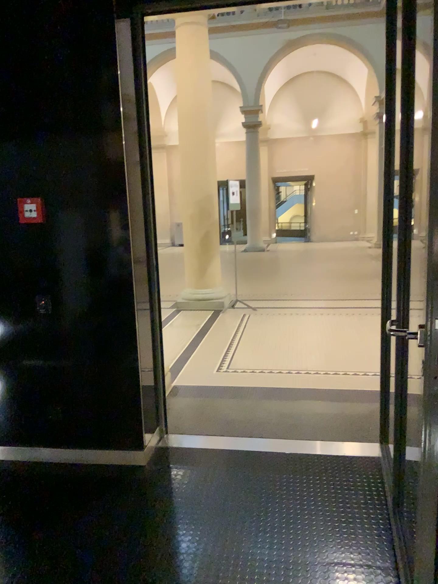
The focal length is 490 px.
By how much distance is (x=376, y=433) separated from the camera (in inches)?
118

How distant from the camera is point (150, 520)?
231 cm

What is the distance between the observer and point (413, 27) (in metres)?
1.69

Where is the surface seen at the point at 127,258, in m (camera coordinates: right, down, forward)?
(-0.48, -0.15, 2.60)

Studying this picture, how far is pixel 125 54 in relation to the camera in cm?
244

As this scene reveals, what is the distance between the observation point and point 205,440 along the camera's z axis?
2990 millimetres

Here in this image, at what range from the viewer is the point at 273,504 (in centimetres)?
237

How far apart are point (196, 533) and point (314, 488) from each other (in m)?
0.66

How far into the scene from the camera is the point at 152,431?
2.99 meters

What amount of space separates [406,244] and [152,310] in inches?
58.3

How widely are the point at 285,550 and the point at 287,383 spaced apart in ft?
6.14

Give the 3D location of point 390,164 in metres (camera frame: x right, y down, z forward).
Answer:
(0.69, -0.49, 1.94)

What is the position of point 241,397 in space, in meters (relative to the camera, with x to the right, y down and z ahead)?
(0.18, 0.84, 3.68)

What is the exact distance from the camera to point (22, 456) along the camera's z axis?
9.26 ft

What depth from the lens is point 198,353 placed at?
15.5 ft

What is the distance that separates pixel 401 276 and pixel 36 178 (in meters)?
1.91

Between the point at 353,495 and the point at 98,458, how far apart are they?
141 centimetres

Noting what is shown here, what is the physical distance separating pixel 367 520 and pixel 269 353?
2457 mm
